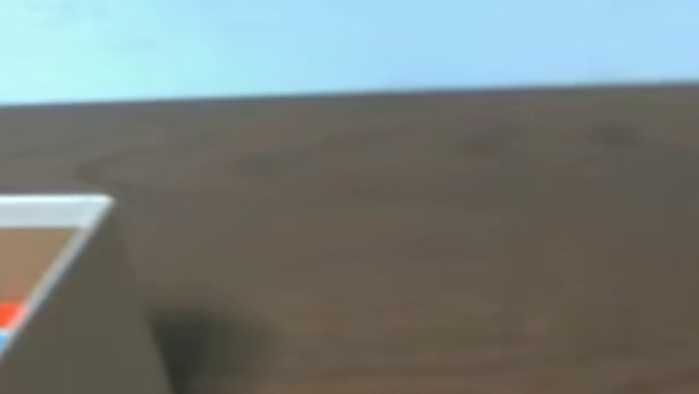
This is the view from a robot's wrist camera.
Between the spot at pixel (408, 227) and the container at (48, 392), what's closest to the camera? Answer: container at (48, 392)
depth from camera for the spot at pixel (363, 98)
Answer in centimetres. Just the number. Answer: 61.1
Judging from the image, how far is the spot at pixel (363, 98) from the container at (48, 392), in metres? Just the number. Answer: 0.381
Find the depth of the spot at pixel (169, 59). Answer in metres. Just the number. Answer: 0.617
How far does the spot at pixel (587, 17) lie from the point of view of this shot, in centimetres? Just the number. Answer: 56.0
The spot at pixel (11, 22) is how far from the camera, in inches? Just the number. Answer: 24.3
